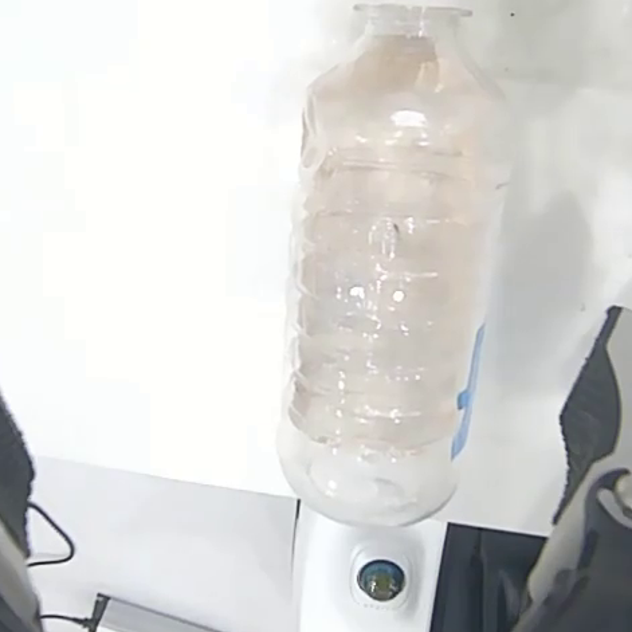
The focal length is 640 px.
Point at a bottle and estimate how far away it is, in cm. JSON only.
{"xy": [404, 129], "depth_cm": 16.9}
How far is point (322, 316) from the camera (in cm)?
19.7
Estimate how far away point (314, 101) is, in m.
0.181
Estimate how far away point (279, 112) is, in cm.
22.0
